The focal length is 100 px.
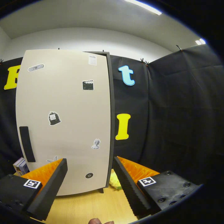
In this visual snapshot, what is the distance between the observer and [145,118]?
1.130 m

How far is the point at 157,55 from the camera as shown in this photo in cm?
126.9

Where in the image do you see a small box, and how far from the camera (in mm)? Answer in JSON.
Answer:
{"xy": [21, 166], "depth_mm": 315}

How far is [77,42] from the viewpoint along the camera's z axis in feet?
2.873

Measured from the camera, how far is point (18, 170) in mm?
294

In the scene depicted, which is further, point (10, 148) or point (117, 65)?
point (117, 65)

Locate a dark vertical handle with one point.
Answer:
(27, 143)

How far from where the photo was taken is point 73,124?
0.989 feet

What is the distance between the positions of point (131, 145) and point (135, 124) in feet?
0.932

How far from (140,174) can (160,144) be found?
106.9 centimetres

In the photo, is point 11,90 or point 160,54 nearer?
point 11,90

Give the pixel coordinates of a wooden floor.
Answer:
[89, 206]

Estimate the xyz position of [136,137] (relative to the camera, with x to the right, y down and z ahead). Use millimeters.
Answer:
(281, 314, 1099)

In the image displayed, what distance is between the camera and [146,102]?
114.6 cm

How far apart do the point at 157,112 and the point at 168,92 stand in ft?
0.912

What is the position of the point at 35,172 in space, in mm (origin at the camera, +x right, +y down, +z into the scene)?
(-85, 84, 75)

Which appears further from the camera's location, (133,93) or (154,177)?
(133,93)

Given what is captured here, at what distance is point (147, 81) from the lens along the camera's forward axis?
3.798 ft

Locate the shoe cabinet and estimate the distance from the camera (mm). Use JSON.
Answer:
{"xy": [65, 121], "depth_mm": 286}

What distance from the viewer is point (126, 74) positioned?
1.052 metres

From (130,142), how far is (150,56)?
137.0 cm
